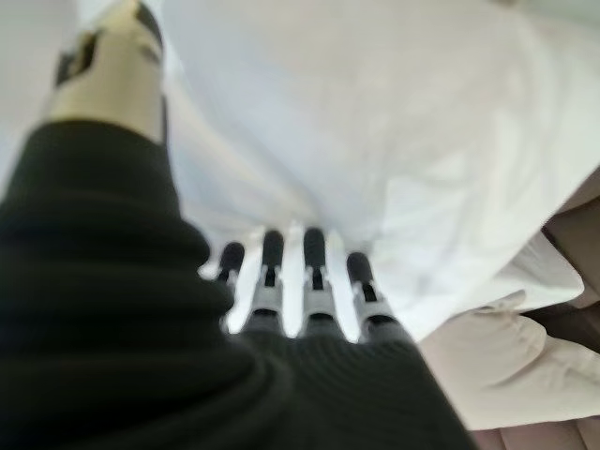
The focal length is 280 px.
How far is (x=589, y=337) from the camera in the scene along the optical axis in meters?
0.527

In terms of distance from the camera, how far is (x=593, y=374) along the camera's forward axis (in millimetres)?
508

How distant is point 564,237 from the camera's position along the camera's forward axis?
0.539 meters

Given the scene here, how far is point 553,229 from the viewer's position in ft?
1.803

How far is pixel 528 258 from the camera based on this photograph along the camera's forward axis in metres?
0.467

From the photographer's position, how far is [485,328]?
1.688ft

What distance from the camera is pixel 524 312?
0.565 metres

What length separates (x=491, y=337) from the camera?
51.9cm

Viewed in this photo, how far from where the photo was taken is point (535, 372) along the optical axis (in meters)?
0.532
